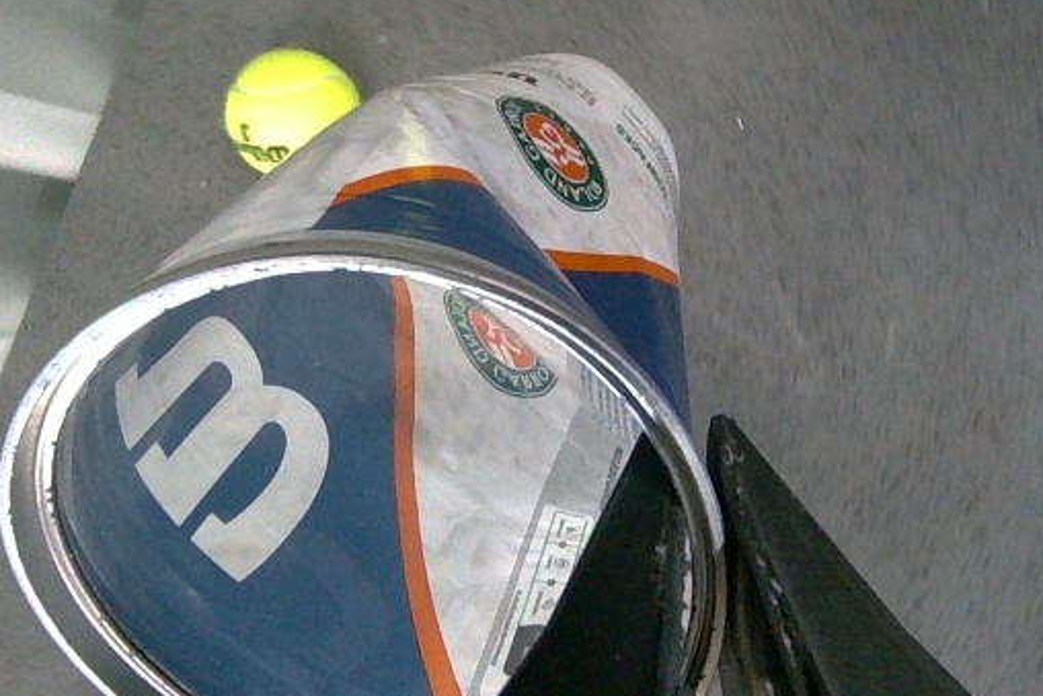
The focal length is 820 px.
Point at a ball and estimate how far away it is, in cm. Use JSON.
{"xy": [290, 91], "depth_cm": 39.0}
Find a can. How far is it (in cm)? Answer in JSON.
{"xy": [304, 491], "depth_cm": 12.3}
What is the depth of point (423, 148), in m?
0.111
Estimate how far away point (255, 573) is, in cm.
11.2
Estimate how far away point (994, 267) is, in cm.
36.3
